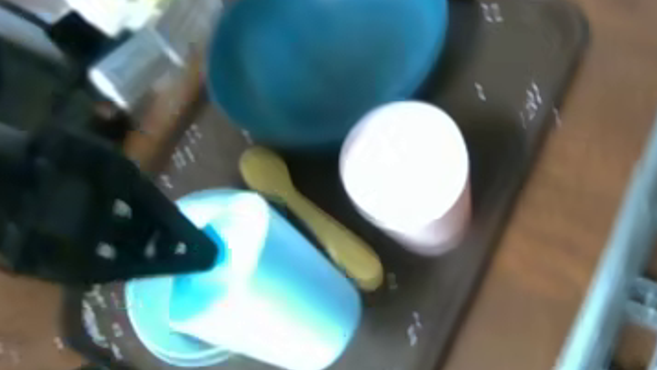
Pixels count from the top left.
| further back: the spot at pixel x=567, y=249 or the spot at pixel x=124, y=256 | The spot at pixel x=567, y=249 |
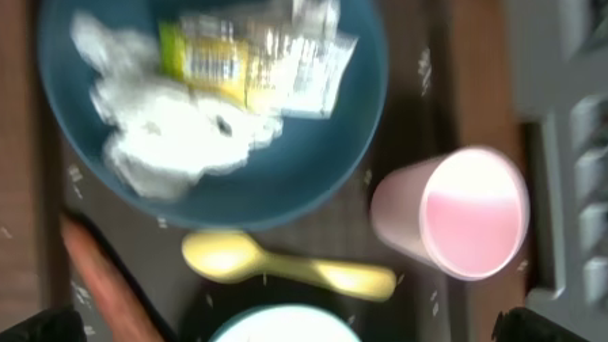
| further back: the spot at pixel x=420, y=171 or the spot at pixel x=52, y=49 | The spot at pixel x=420, y=171 |
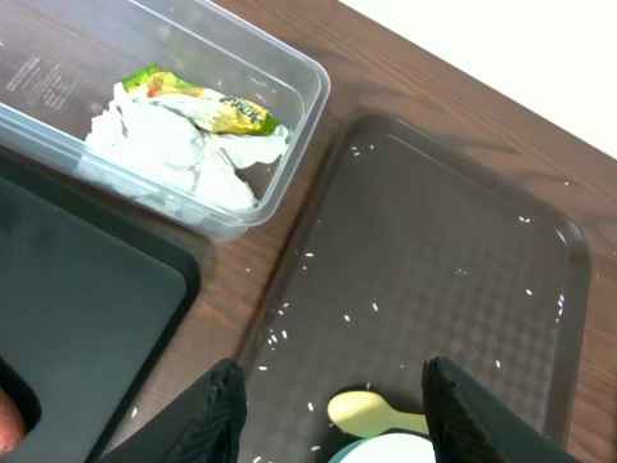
| further back: the spot at pixel x=81, y=305 or the spot at pixel x=311, y=260 | The spot at pixel x=311, y=260 |
